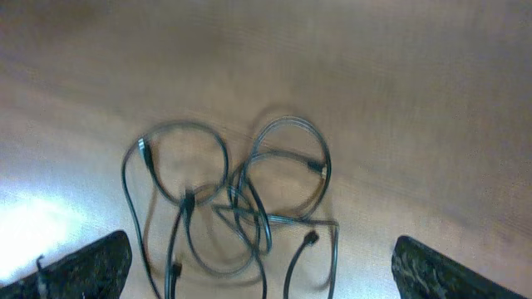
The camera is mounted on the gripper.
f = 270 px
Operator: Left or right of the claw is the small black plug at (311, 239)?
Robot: Right
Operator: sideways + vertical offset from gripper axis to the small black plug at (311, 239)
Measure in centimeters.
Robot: 6.3 centimeters to the right / 19.2 centimeters down
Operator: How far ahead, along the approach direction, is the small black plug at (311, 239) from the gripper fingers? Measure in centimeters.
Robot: 21.0 centimeters
